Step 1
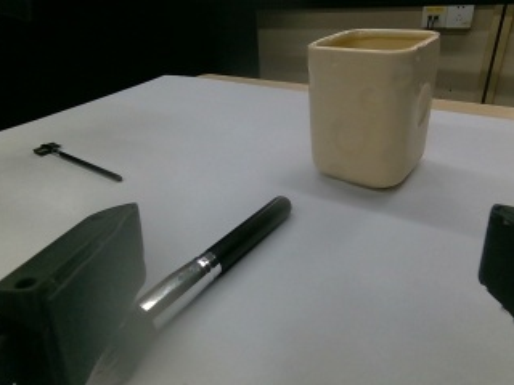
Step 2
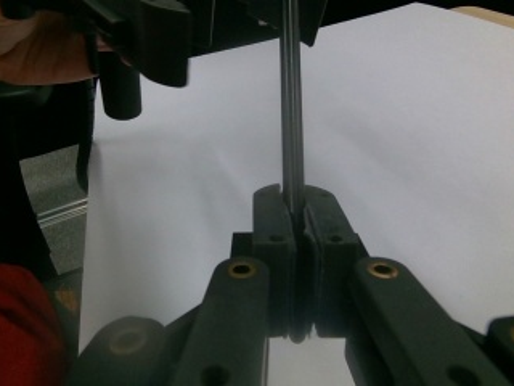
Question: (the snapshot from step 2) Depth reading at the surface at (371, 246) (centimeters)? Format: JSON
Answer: {"value_cm": 20.8}

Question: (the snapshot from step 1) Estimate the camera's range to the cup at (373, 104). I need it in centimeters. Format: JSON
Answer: {"value_cm": 23.4}

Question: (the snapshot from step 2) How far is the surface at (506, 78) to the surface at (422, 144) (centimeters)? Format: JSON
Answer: {"value_cm": 14.3}

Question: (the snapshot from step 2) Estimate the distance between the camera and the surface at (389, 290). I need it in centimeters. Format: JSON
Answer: {"value_cm": 6.5}

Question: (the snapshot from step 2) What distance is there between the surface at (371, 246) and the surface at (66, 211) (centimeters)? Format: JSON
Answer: {"value_cm": 132.6}

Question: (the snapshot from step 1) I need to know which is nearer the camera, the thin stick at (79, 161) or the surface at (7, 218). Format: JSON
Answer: {"value": "surface at (7, 218)"}

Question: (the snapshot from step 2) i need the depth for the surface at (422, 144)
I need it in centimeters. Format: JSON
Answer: {"value_cm": 27.3}

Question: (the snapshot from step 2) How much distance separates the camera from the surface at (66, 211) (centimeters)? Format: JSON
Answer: {"value_cm": 128.6}

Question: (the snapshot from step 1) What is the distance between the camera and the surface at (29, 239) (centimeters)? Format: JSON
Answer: {"value_cm": 28.1}

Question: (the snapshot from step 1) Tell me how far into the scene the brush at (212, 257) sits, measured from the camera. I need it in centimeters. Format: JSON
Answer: {"value_cm": 21.3}

